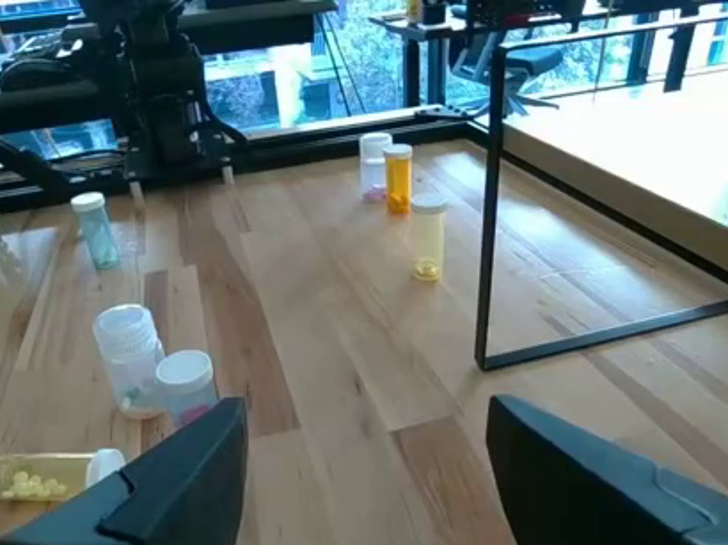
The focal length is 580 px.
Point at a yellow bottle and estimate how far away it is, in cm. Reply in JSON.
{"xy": [400, 151], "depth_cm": 53.2}
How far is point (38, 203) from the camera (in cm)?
65.6
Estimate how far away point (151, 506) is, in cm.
6.4
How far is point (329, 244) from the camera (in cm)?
51.3
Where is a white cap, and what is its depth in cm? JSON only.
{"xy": [187, 366], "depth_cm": 27.3}
